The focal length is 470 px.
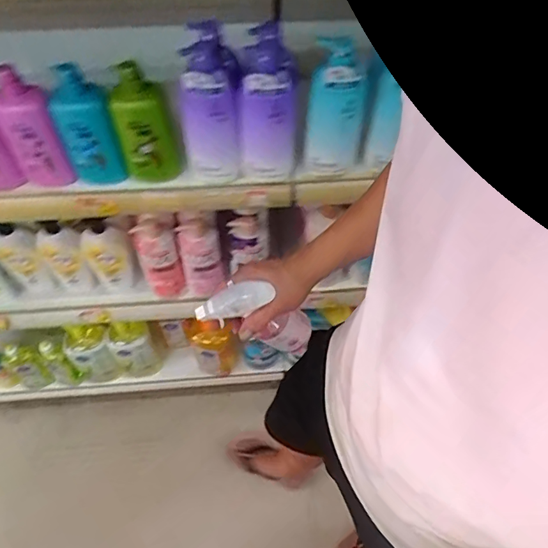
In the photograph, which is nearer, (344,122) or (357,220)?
(357,220)

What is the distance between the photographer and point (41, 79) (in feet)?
2.543

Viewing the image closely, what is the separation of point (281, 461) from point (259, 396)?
231mm

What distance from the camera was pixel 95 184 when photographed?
0.820m

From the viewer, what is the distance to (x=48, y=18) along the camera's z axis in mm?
845

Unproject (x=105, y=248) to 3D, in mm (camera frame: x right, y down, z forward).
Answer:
(-367, -56, 1029)

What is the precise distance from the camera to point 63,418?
155.2cm

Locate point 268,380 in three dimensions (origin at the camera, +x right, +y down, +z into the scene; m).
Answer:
(-0.016, 0.316, 1.409)

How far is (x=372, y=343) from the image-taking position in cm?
43.3

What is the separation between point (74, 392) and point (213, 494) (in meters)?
0.508

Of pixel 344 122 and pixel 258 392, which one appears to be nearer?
pixel 344 122

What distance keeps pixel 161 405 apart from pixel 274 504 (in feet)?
1.486

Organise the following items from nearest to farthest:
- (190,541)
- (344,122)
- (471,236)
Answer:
(471,236)
(344,122)
(190,541)

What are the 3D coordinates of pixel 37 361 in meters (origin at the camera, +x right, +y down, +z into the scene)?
(-0.647, 0.238, 1.294)

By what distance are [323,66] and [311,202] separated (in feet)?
0.792

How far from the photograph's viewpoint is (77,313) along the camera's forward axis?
112.4 cm

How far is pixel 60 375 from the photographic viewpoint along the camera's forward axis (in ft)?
4.323

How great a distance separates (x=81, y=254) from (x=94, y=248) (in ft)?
0.100

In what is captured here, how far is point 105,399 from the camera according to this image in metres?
1.435

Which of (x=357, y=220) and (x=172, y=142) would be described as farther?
(x=172, y=142)

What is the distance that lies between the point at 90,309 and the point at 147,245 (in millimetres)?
264

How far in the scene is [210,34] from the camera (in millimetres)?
710

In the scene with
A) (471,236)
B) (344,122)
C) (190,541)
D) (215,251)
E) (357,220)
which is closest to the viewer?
(471,236)
